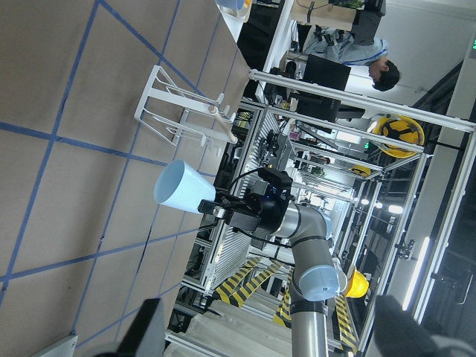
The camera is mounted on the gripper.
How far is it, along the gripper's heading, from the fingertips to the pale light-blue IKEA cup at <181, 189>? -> 15 in.
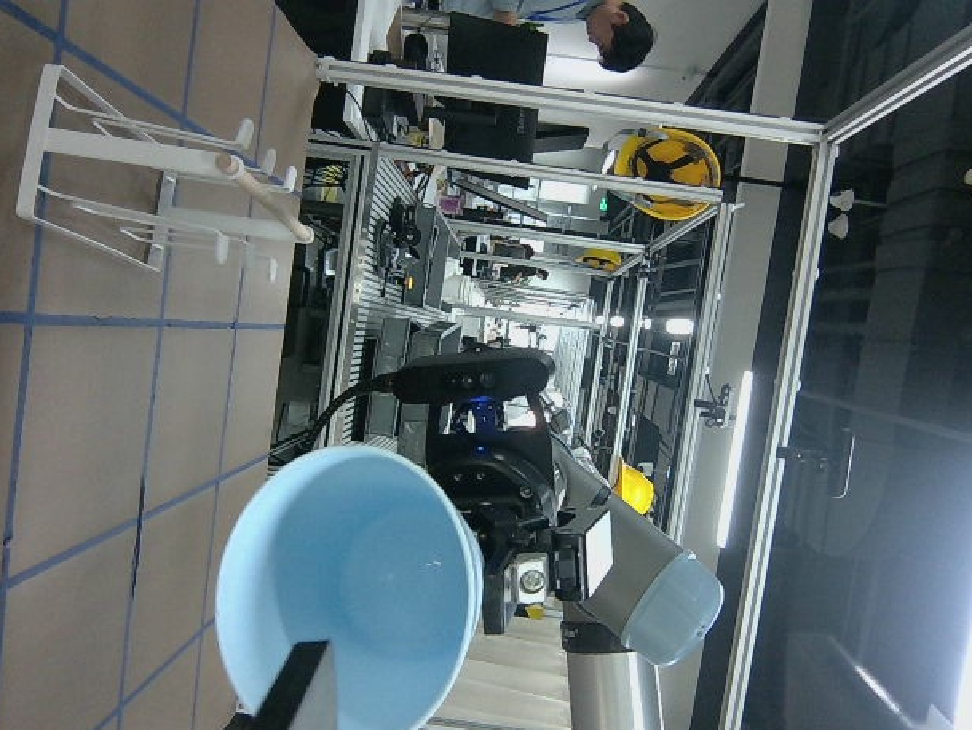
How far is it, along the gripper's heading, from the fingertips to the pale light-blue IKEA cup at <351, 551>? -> 3 in.
